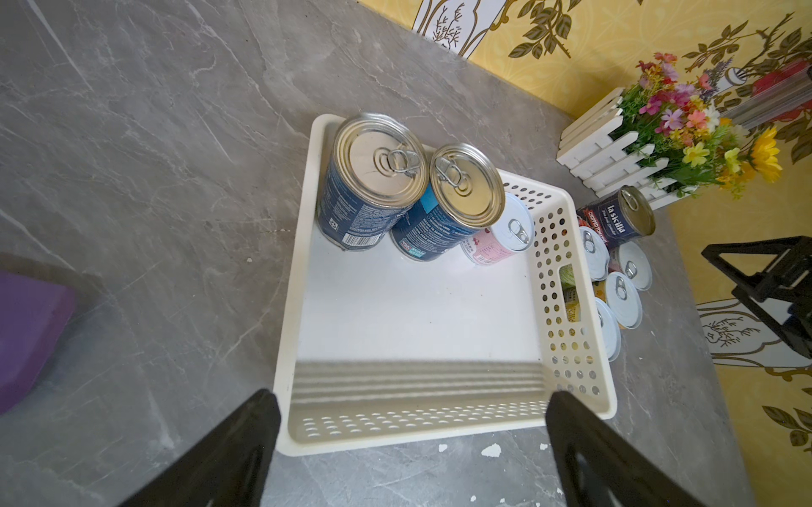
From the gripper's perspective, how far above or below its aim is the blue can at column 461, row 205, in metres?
0.001 m up
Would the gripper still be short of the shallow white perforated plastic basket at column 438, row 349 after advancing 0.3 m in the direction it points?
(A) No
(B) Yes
A
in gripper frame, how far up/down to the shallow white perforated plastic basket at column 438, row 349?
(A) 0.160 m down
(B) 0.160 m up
A
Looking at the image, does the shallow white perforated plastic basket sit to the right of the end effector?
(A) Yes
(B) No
A
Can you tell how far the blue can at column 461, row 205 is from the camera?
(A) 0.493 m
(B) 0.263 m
B
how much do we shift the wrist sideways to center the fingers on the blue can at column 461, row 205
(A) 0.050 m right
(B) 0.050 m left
A
